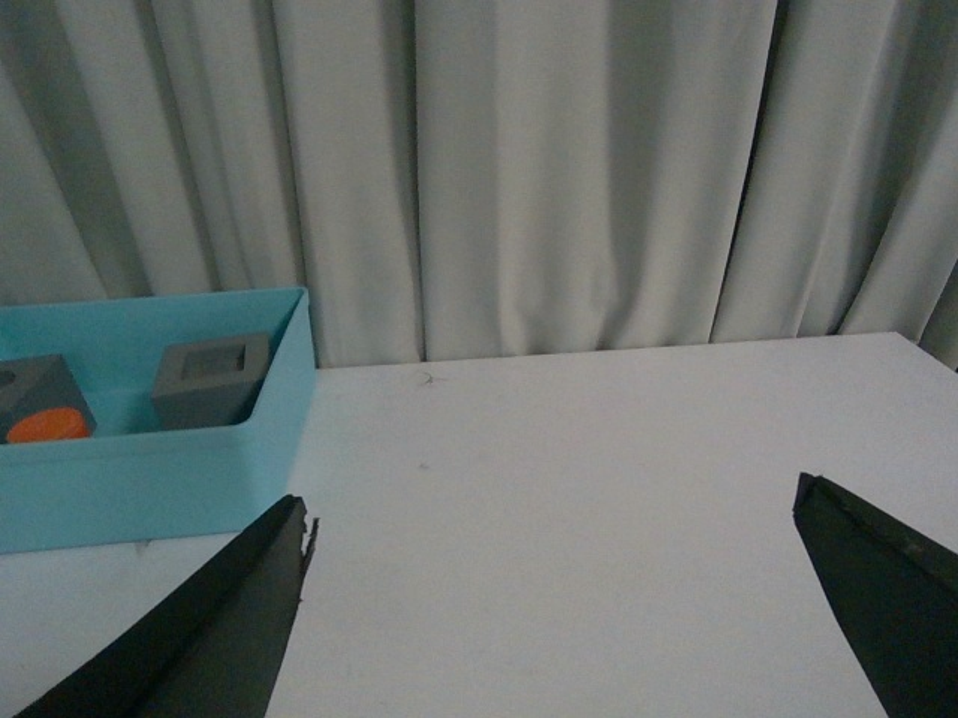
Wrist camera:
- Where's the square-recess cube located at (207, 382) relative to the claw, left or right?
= left
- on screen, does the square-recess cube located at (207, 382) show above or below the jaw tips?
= above
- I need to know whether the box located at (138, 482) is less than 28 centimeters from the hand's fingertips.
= nope
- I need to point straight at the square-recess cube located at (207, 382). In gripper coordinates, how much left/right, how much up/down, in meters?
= left: 0.229, down: 0.181
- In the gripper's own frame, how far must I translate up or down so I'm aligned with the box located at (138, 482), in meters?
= down: 0.205
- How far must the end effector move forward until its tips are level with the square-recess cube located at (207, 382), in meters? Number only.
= 0.331
